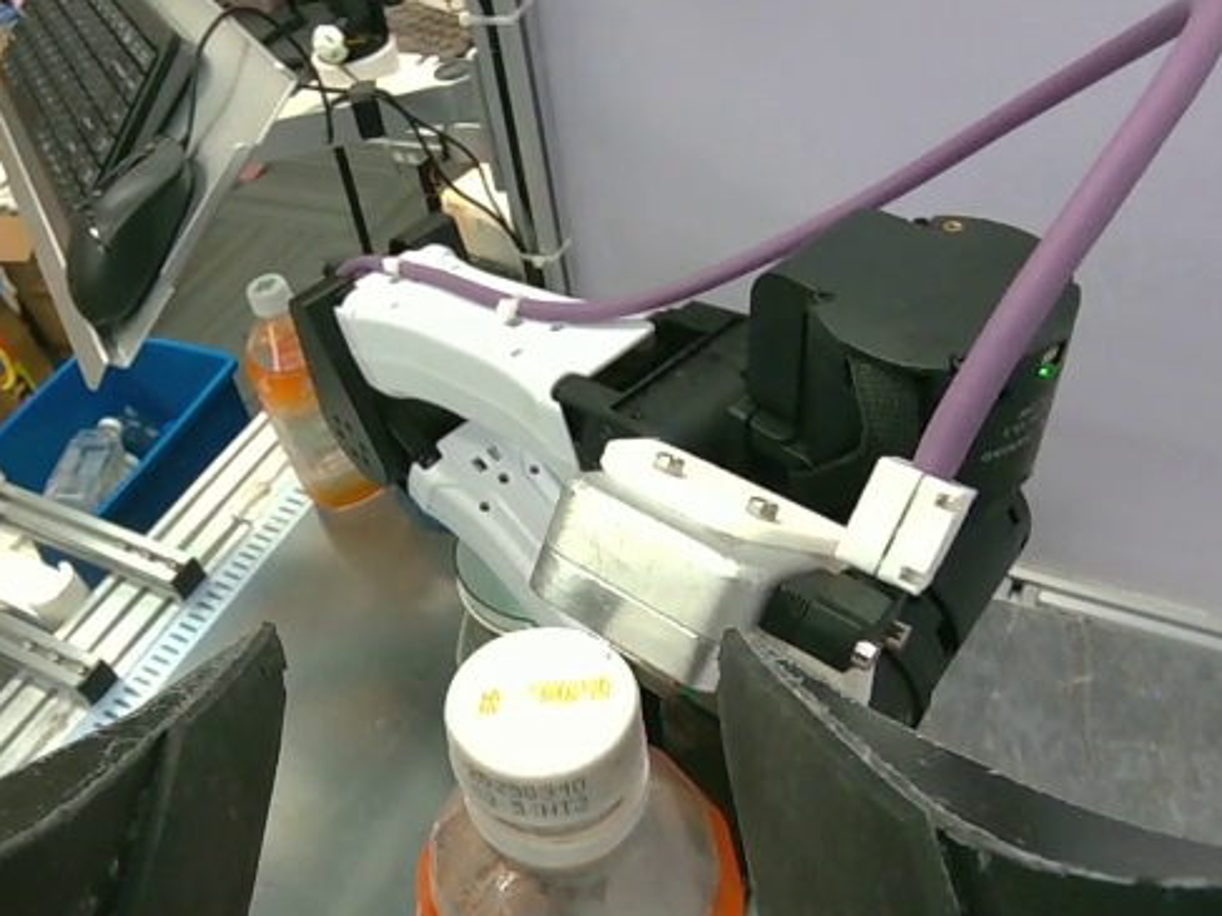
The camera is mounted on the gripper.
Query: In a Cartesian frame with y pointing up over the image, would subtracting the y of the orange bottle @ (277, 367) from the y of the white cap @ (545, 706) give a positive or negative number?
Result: Negative.
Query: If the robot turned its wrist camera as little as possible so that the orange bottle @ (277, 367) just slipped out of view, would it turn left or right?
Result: Right.
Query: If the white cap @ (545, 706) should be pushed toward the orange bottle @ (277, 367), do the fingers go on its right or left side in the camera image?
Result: Right.
